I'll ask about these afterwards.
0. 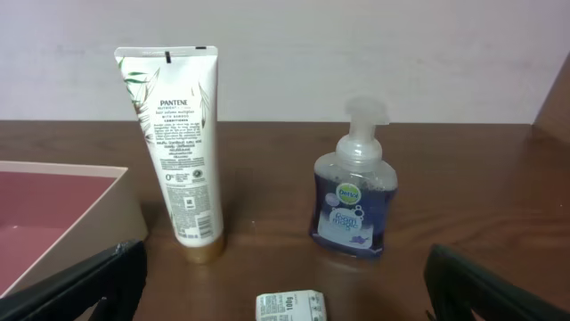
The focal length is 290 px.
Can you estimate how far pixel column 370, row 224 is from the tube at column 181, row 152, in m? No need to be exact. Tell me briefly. Close to 0.19 m.
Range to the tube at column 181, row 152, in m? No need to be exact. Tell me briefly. Around 0.24 m.
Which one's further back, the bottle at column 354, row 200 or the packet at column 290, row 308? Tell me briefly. Looks like the bottle.
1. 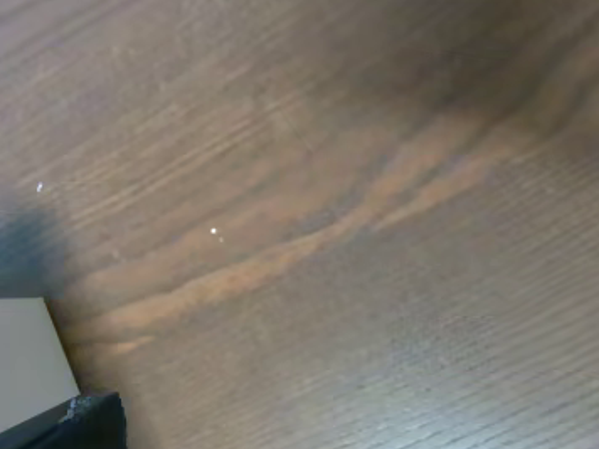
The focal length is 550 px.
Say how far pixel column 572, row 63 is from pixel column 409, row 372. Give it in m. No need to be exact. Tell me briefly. It comes to 0.17 m.
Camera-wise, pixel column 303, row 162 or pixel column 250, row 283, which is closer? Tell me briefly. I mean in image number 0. Pixel column 250, row 283 is closer to the camera.
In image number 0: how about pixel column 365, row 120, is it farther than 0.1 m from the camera Yes
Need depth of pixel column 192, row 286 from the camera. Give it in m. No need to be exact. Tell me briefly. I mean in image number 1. That's 0.31 m.
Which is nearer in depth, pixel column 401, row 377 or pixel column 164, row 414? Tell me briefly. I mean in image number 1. Should be pixel column 401, row 377.
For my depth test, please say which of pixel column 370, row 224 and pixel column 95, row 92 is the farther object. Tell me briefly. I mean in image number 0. My answer is pixel column 95, row 92.
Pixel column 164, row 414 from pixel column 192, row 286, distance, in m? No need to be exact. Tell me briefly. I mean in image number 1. ~0.07 m
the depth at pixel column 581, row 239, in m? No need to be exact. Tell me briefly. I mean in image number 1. 0.24 m or so.
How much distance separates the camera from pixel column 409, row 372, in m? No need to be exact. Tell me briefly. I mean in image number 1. It's 0.26 m away.
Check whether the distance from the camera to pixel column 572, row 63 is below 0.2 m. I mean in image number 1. No
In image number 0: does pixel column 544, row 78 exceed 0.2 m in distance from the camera Yes
